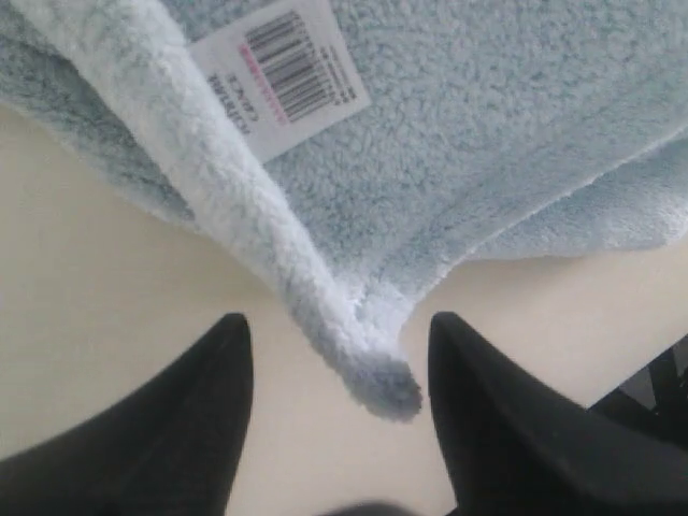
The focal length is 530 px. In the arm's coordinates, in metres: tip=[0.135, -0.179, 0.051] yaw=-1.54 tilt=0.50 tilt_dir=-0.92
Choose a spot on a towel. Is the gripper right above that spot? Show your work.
Towel: pixel (359, 366)
Going straight down, the gripper lands at: (349, 375)
Offset right in the image ≈ -0.002 m
Offset up in the image ≈ 0.005 m
Image right, in the arm's axes = (cos(yaw), sin(yaw)) = (cos(-1.54), sin(-1.54)) = (0.031, -1.000)
Image up, in the arm's axes = (-sin(yaw), cos(yaw)) = (1.000, 0.031)
Move = offset right × image right + offset up × image up = -0.002 × (0.031, -1.000) + 0.005 × (1.000, 0.031) = (0.005, 0.002) m
New position = tip + move = (0.135, -0.179) + (0.005, 0.002) = (0.140, -0.177) m
Distance to move = √(0.005² + 0.002²) = 0.005 m
Lined up (within 0.02 m)? 0.005 < 0.02, so yes
